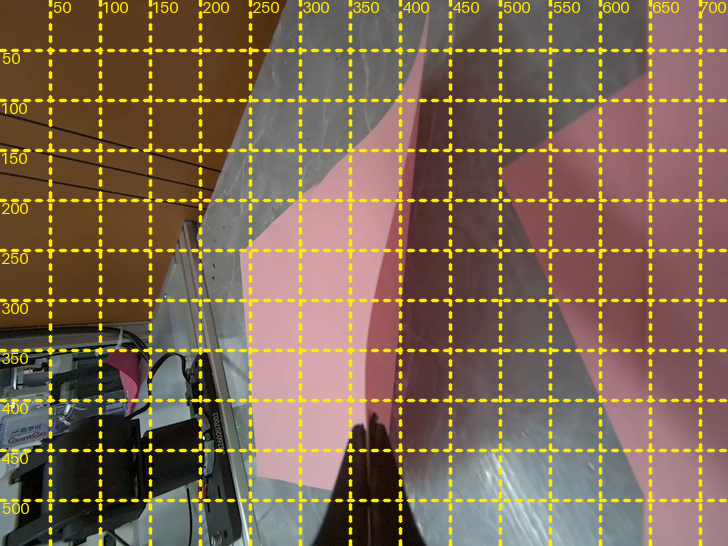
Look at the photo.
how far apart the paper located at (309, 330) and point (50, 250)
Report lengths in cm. 45.7 centimetres
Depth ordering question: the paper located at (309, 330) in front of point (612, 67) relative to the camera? No
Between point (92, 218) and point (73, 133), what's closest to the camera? Point (73, 133)
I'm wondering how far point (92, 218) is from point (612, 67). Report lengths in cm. 57.7 centimetres
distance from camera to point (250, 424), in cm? 31.4 centimetres
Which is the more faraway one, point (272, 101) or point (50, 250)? Point (50, 250)
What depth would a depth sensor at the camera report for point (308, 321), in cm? 25.2 centimetres
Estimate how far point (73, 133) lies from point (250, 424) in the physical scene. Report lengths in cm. 36.7 centimetres
